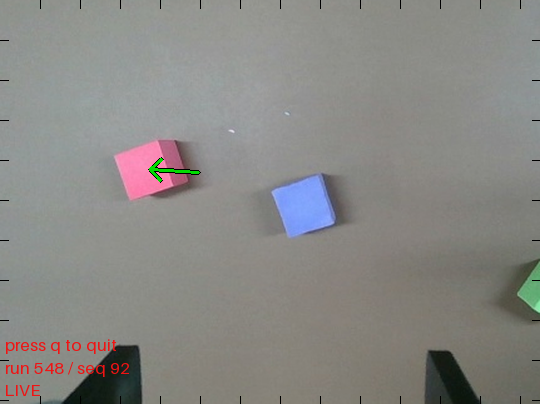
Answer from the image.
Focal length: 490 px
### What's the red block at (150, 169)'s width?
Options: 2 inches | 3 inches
3 inches

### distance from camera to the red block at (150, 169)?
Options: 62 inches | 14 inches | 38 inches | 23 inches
23 inches

